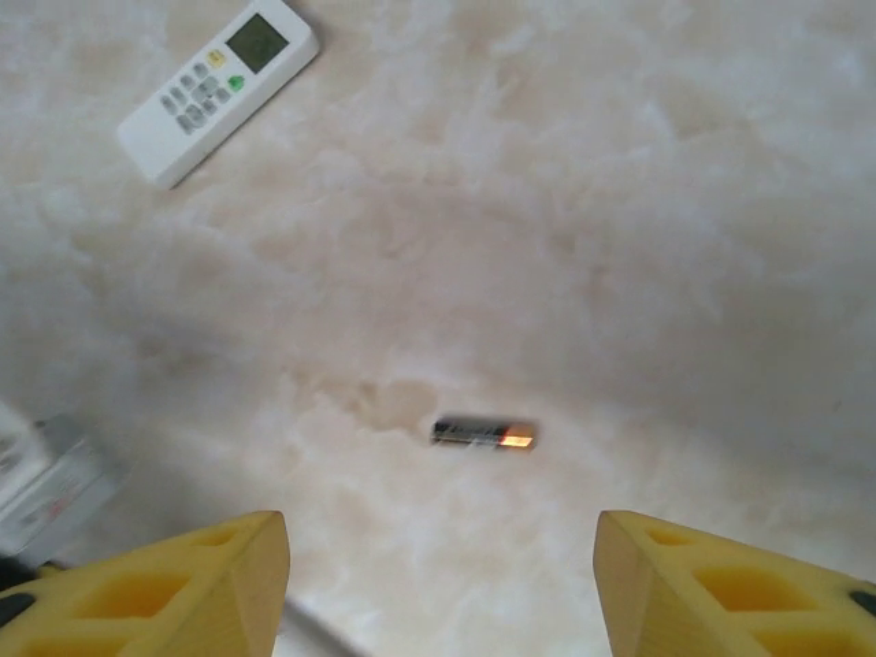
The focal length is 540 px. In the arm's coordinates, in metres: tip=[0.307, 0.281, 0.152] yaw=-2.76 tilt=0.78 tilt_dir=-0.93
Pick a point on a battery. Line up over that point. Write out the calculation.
Battery: at (512, 434)
Spot straight below the gripper: (524, 513)
Offset right in the picture ≈ -0.002 m
Offset up in the picture ≈ 0.032 m
Picture right, in the arm's axes = (cos(yaw), sin(yaw)) = (cos(-2.76), sin(-2.76)) = (-0.928, -0.372)
Picture up, in the arm's axes = (-sin(yaw), cos(yaw)) = (0.372, -0.928)
Move = offset right × picture right + offset up × picture up = -0.002 × (-0.928, -0.372) + 0.032 × (0.372, -0.928) = (0.014, -0.029) m
New position = tip + move = (0.307, 0.281) + (0.014, -0.029) = (0.321, 0.252) m
Distance to move = √(0.014² + (-0.029)²) = 0.032 m
Already lined up (within 0.02 m)? 0.032 ≥ 0.02, so no
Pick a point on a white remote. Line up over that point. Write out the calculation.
White remote: at (266, 44)
Spot straight below the gripper: (524, 513)
Offset right in the picture ≈ -0.133 m
Offset up in the picture ≈ 0.260 m
Picture right, in the arm's axes = (cos(yaw), sin(yaw)) = (cos(-2.76), sin(-2.76)) = (-0.928, -0.372)
Picture up, in the arm's axes = (-sin(yaw), cos(yaw)) = (0.372, -0.928)
Move = offset right × picture right + offset up × picture up = -0.133 × (-0.928, -0.372) + 0.260 × (0.372, -0.928) = (0.220, -0.192) m
New position = tip + move = (0.307, 0.281) + (0.220, -0.192) = (0.527, 0.089) m
Distance to move = √(0.220² + (-0.192)²) = 0.292 m
Already lined up (within 0.02 m)? 0.292 ≥ 0.02, so no
